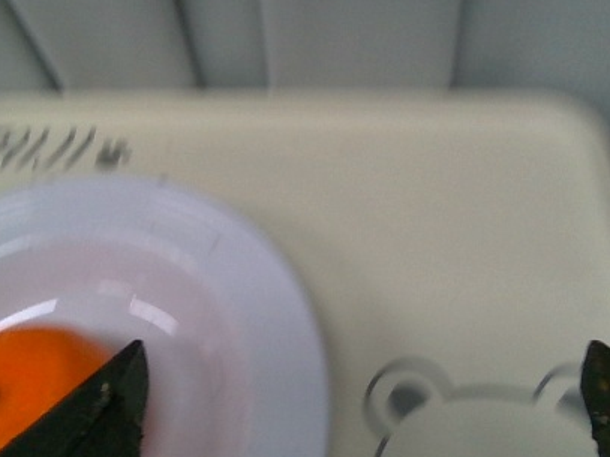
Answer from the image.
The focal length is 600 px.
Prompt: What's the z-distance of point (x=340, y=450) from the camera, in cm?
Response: 23.3

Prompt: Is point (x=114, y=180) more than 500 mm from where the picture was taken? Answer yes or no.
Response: No.

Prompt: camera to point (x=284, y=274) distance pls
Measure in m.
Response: 0.258

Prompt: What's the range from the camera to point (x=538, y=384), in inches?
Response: 9.5

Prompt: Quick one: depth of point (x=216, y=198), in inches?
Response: 12.2

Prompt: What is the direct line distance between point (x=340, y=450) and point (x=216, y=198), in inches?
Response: 5.6

